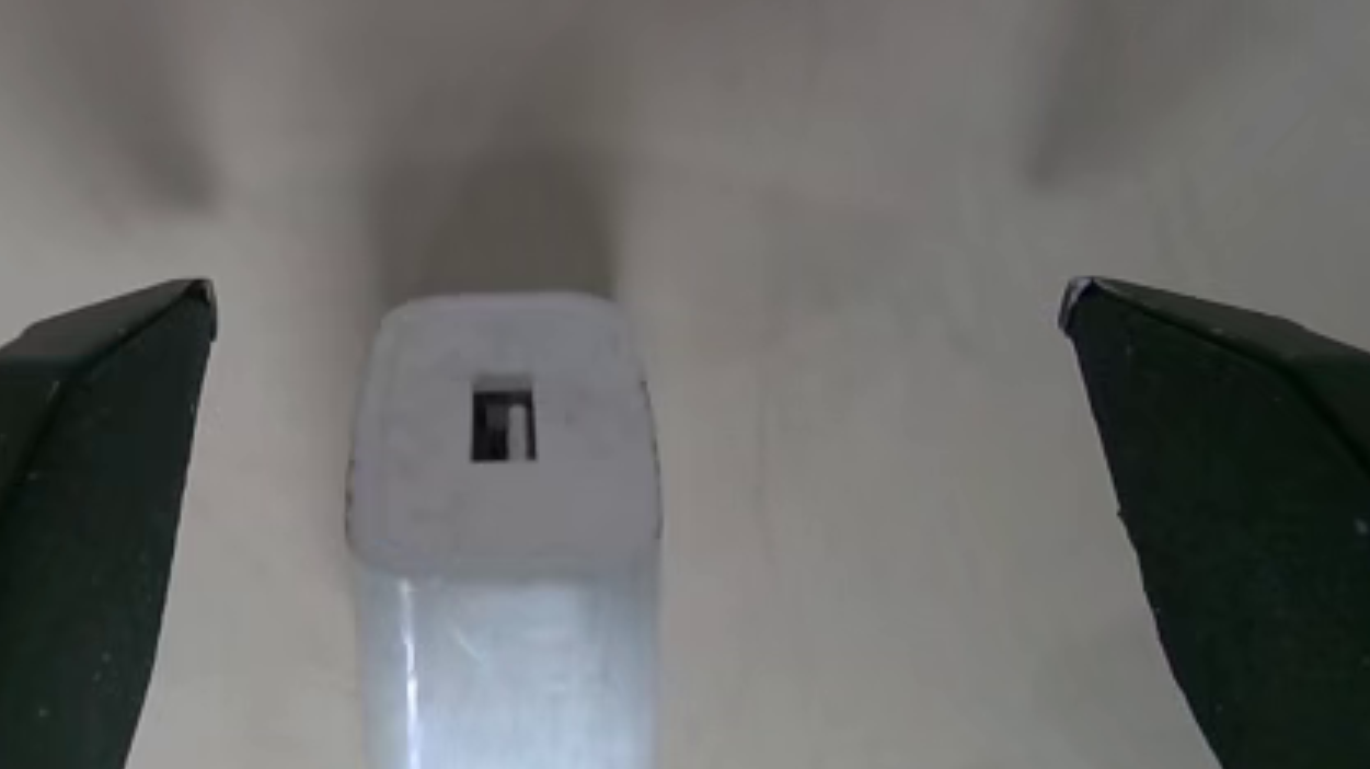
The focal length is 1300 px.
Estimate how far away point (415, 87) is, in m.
0.110
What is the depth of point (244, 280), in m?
0.118
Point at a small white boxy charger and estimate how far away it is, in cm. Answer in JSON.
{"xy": [501, 511], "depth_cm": 9.5}
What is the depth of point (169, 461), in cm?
9.0
